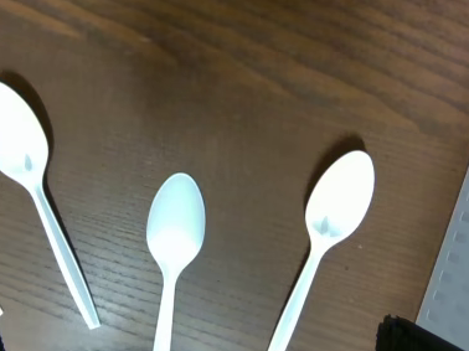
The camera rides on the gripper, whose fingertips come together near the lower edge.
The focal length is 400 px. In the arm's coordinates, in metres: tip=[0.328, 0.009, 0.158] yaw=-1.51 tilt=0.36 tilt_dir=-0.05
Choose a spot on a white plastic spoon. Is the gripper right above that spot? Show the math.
White plastic spoon: pixel (176, 216)
Where the gripper would land: (171, 223)
Error right in the picture ≈ 0.002 m
Error up in the picture ≈ 0.005 m
Picture right, in the arm's axes = (cos(yaw), sin(yaw)) = (cos(-1.51), sin(-1.51)) = (0.061, -0.998)
Picture up, in the arm's axes = (-sin(yaw), cos(yaw)) = (0.998, 0.061)
Move = error right · picture right + error up · picture up = 0.002 · (0.061, -0.998) + 0.005 · (0.998, 0.061) = (0.005, -0.002) m
Goal = tip + move = (0.328, 0.009) + (0.005, -0.002) = (0.333, 0.007) m
Distance to move = √(0.005² + (-0.002)²) = 0.005 m
Lined up (within 0.02 m)? 0.005 < 0.02, so yes
